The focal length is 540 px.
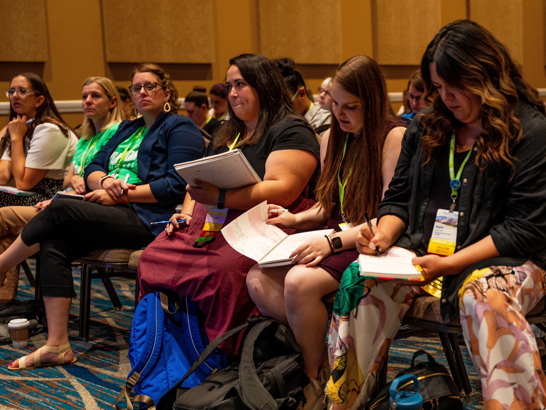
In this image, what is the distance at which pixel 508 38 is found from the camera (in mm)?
8023

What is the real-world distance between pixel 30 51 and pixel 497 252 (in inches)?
194

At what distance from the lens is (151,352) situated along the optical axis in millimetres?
2041

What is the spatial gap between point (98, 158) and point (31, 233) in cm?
61

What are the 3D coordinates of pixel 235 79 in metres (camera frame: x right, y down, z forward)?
(-0.16, -0.55, 2.35)

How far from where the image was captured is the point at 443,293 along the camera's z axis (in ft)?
4.95

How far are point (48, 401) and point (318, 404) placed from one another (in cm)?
109

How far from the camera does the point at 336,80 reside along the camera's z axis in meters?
1.87

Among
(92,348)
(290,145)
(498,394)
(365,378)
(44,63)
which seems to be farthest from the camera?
(44,63)

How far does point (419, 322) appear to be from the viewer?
5.09 ft

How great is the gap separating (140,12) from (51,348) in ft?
13.6

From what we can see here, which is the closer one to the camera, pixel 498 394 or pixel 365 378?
pixel 498 394

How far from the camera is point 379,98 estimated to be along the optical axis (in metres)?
1.89

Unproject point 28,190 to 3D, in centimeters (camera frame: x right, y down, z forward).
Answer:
(-151, -9, 332)

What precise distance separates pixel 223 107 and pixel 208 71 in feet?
2.39

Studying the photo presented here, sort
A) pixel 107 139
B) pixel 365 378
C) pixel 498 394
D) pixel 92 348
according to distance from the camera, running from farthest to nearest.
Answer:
1. pixel 107 139
2. pixel 92 348
3. pixel 365 378
4. pixel 498 394

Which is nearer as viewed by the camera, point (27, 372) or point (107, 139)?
point (27, 372)

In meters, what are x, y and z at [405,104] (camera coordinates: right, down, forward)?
(1.06, -0.81, 4.31)

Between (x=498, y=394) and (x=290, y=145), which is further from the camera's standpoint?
(x=290, y=145)

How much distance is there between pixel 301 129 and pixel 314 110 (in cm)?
123

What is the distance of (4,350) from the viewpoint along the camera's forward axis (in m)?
2.70

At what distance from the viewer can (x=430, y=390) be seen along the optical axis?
1438 millimetres

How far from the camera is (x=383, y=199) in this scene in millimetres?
1794
